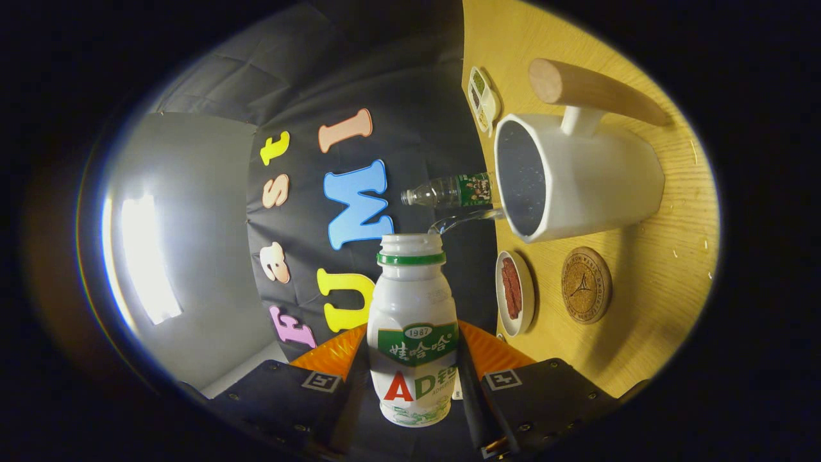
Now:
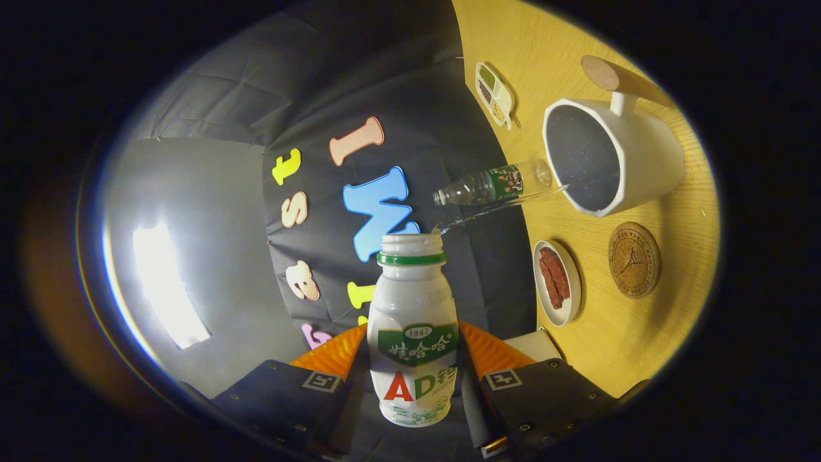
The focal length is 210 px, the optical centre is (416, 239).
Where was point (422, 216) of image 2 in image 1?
[396, 211]
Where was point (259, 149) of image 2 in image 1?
[252, 128]
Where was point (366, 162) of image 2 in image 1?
[351, 152]
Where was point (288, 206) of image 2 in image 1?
[270, 187]
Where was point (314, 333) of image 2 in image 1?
[281, 317]
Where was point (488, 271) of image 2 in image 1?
[453, 270]
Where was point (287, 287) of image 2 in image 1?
[259, 267]
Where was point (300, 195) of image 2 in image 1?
[283, 177]
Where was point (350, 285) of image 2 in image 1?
[320, 271]
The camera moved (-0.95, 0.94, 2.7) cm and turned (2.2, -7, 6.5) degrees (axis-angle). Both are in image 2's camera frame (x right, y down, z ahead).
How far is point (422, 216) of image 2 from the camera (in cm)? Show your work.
In image 1: (396, 211)
Lens distortion: small
Without the rotation = (396, 211) rotated by (-2.2, 7, -6.5) degrees = (419, 220)
Disparity in y = 220 - 216 = 4 px, too small to triangulate
Depth by eye ≈ 78.8 cm
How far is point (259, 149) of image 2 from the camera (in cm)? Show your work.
In image 1: (252, 128)
Lens distortion: too large to triangulate
Depth by eye ≈ 100.5 cm
